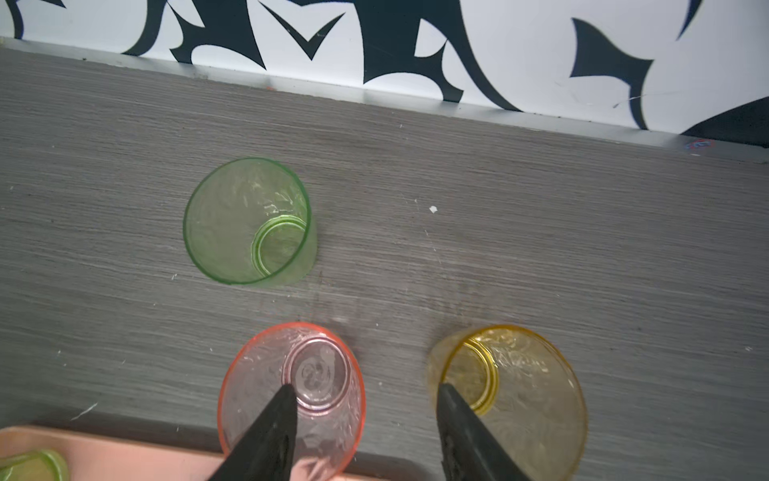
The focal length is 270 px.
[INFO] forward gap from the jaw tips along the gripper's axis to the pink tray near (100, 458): 0.06 metres.
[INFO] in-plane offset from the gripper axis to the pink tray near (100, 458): 0.22 metres left, 0.16 metres down.
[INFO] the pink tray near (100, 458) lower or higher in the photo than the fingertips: Lower.
